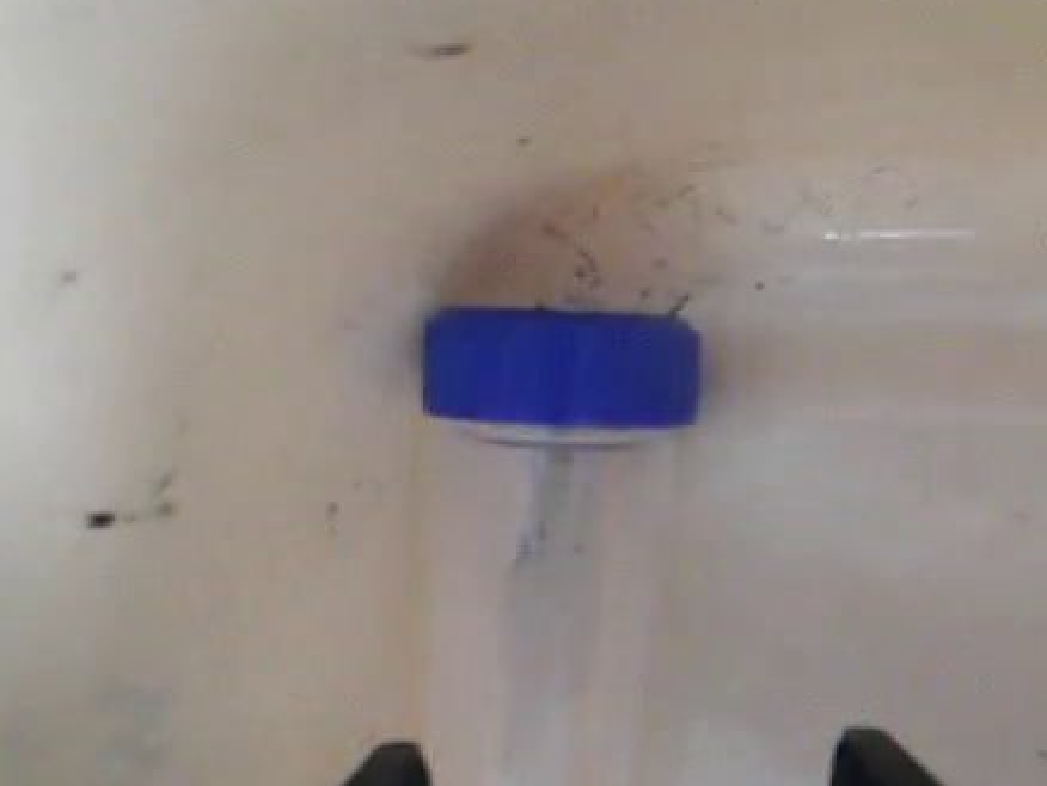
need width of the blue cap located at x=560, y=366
Something like 0.5 inches.
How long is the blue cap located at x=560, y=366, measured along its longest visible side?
Somewhere around 1.3 inches.
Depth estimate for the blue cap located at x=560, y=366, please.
Roughly 5.1 inches.
